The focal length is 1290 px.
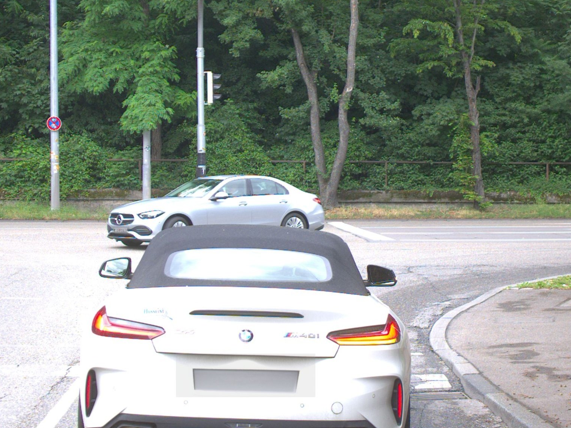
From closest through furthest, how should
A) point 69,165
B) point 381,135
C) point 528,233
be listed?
point 528,233
point 69,165
point 381,135

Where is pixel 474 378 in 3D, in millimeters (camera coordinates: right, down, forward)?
(1521, 1315, 10400)

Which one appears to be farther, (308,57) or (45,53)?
(45,53)

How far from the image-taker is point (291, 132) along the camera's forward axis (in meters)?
41.2

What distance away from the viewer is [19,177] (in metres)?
38.9

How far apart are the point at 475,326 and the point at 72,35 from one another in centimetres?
3041

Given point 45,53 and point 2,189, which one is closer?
point 2,189

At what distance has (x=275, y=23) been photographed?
42.8m

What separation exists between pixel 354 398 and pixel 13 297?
10.0 metres

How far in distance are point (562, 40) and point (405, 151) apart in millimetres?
9132

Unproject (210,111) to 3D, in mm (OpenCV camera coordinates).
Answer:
(-2211, -2999, 37855)

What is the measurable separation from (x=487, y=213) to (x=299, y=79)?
6951 mm

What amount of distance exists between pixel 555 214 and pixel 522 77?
4.70 meters

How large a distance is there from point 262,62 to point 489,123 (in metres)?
9.86

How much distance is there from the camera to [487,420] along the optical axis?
9111mm

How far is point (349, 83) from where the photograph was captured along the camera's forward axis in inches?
1680

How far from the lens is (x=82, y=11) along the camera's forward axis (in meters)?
43.1

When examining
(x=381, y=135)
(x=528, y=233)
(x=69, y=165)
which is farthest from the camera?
(x=381, y=135)

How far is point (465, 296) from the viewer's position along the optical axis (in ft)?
54.6

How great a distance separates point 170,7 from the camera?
39116 millimetres

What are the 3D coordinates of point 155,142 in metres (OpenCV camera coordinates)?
(-4.48, -2.44, 44.41)

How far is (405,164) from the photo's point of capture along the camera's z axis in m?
39.7

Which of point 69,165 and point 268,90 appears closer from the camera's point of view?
point 69,165
